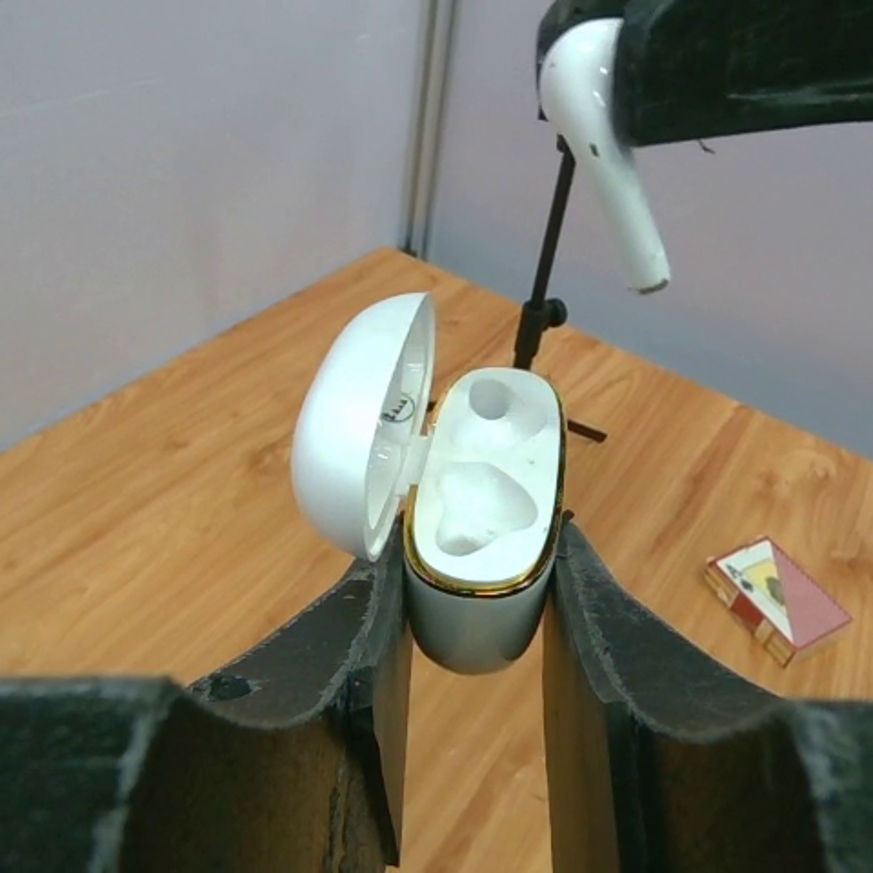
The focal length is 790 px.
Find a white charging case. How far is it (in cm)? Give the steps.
Position in the image: (473, 471)
Edges: (310, 390), (551, 563)
Span in pixels = √((551 − 310)² + (563 − 390)²) = 297 px
Actual span ≈ 4.2 cm
Distance from the camera = focal length × actual span ÷ span in pixels = 790 × 4.2 ÷ 297 = 11.2 cm
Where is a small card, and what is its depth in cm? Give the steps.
Position in the image: (762, 586)
Edges: (729, 554), (819, 644)
Span in pixels = √((819 − 729)² + (644 − 554)²) = 127 px
Actual span ≈ 8.8 cm
Distance from the camera = focal length × actual span ÷ span in pixels = 790 × 8.8 ÷ 127 = 54.7 cm
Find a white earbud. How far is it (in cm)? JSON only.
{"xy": [581, 55], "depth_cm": 8.6}
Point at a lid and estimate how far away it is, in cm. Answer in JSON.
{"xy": [355, 455], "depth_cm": 10.5}
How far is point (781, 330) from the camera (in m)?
0.795
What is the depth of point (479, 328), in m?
0.825
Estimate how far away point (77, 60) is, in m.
0.510
